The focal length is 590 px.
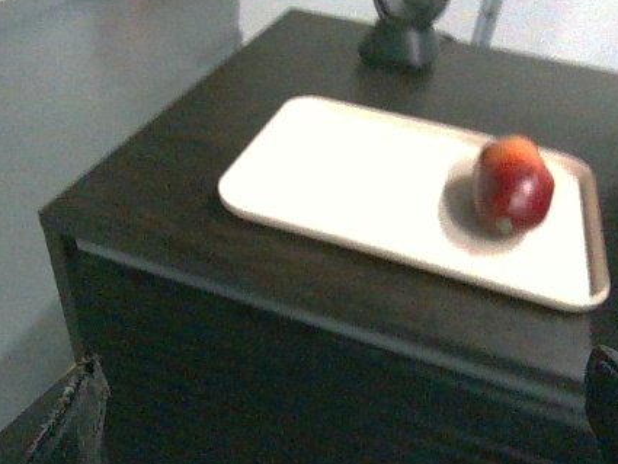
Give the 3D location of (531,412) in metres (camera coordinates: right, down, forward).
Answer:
(0.145, 0.118, 0.384)

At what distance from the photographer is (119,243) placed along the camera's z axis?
42.8 centimetres

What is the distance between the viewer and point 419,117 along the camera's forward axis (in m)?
0.634

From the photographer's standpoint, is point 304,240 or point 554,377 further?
point 304,240

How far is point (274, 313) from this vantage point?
410 millimetres

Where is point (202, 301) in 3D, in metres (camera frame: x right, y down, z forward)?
(-0.078, 0.051, 0.425)

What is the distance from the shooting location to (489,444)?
0.406 meters

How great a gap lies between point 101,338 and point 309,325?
0.627 feet

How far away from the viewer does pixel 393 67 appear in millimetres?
728

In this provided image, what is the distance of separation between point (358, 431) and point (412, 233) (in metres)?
0.157

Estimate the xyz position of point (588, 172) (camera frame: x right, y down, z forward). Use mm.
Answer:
(252, -54, 541)

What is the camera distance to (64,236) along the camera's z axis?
44.3 centimetres

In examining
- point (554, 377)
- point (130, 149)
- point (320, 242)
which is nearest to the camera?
point (554, 377)

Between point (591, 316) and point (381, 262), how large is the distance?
5.83 inches

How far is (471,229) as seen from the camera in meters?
0.473

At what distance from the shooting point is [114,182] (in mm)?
482

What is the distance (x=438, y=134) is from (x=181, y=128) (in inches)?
9.97

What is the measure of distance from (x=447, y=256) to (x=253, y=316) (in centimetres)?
15.1

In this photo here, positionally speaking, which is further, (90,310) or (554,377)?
(90,310)

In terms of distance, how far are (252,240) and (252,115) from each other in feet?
0.674

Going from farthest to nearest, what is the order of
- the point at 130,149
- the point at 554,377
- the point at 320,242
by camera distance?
the point at 130,149 → the point at 320,242 → the point at 554,377

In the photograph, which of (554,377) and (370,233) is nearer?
(554,377)

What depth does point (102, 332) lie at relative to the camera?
47.5 cm
